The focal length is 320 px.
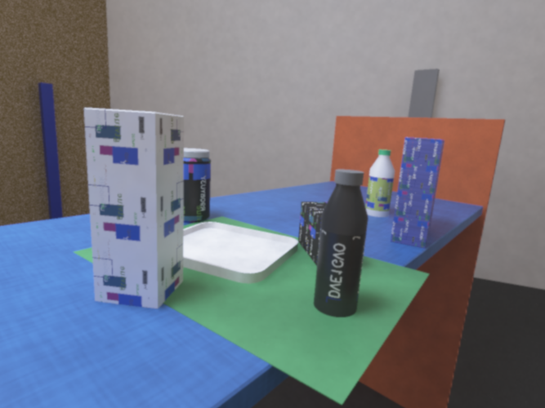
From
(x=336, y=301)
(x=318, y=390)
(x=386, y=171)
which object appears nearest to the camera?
(x=318, y=390)

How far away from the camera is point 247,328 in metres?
0.327

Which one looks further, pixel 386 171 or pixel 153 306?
pixel 386 171

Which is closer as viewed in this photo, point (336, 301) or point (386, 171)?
point (336, 301)

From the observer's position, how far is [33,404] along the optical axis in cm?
22.9

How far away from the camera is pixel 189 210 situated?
25.97 inches

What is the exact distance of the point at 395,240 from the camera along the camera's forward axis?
0.624m

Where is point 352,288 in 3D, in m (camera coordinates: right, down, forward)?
(0.087, 0.092, 0.351)

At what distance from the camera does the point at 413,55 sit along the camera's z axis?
8.203ft

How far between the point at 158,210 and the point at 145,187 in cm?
2.7

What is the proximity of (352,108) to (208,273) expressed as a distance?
2.565m

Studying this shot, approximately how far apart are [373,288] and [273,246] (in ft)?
0.607

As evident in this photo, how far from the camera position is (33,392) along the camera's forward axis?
0.239m

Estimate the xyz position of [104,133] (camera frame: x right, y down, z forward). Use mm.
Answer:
(-163, -69, 318)

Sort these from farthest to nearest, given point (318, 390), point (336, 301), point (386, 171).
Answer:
point (386, 171) → point (336, 301) → point (318, 390)

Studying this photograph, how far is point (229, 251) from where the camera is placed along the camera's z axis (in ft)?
1.703

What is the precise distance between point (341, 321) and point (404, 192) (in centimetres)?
34.0

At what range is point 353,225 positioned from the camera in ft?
1.093

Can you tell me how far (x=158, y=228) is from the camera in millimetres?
337

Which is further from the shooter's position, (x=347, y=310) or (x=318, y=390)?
(x=347, y=310)

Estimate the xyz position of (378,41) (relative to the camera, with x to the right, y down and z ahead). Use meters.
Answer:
(0.847, -1.297, 2.561)

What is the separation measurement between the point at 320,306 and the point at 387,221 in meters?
0.481

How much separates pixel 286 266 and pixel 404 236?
26.7 centimetres
